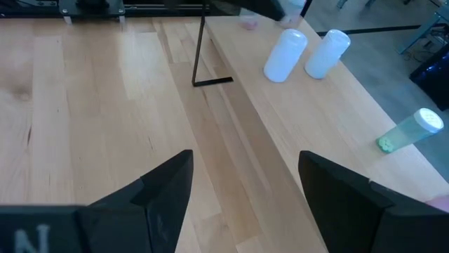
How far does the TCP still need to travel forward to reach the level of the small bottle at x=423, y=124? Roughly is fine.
around 13 centimetres
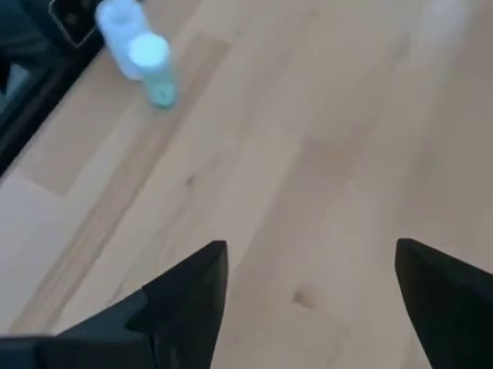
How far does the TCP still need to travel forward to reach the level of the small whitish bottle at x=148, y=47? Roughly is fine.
around 17 centimetres
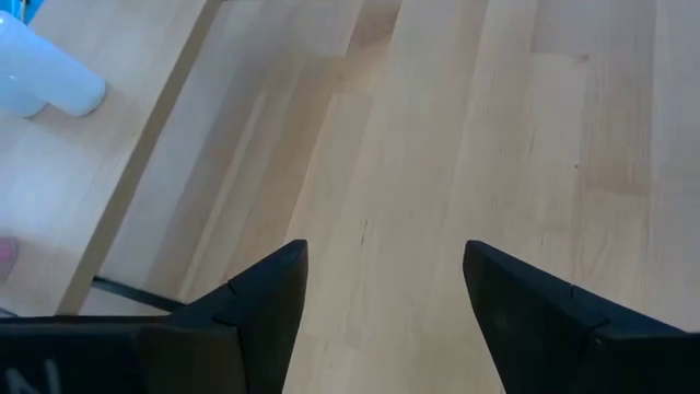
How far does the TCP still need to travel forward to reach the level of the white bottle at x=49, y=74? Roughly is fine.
around 14 centimetres
